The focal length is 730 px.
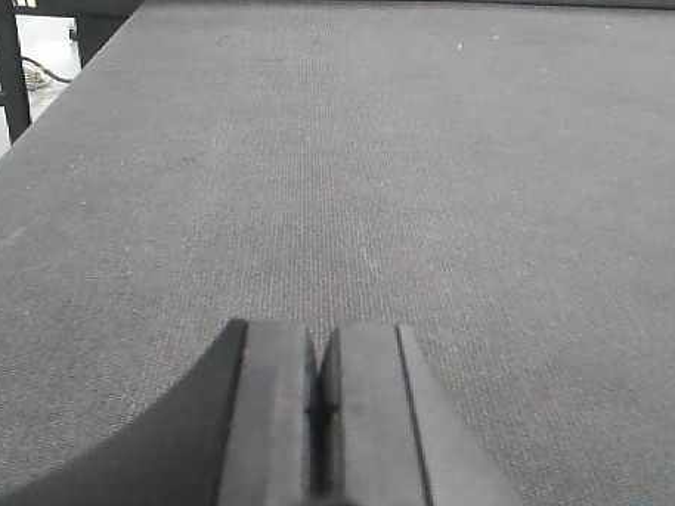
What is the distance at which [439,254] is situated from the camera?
397 millimetres

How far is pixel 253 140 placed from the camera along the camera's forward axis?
0.514 metres

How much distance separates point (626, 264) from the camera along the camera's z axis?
0.395m

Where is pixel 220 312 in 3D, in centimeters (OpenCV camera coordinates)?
(-4.8, 2.4, 30.1)

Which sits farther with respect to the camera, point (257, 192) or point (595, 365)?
point (257, 192)

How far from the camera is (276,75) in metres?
0.659

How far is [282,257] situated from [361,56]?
1.204ft

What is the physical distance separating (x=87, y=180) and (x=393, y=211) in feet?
0.616

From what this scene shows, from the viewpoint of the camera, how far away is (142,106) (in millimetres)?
579

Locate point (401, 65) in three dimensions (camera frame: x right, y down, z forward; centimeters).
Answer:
(6.1, -18.1, 69.7)

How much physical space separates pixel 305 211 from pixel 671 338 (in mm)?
200

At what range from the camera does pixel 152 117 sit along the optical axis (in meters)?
0.555

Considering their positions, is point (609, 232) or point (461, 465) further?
point (609, 232)

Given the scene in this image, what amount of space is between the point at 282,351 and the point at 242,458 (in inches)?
0.98

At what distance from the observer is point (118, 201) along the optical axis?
1.332 feet

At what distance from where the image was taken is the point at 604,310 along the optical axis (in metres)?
0.364

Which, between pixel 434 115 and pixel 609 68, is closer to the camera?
pixel 434 115

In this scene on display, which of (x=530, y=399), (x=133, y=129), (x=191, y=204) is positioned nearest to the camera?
(x=530, y=399)

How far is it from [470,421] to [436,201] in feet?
0.506

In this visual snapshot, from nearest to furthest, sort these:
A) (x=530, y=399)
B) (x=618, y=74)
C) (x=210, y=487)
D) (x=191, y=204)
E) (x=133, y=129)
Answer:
(x=210, y=487)
(x=530, y=399)
(x=191, y=204)
(x=133, y=129)
(x=618, y=74)

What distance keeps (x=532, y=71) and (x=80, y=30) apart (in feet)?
2.195

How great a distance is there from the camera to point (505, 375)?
0.310 meters

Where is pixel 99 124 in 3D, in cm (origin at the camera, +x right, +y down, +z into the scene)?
(-18.1, -9.8, 54.4)
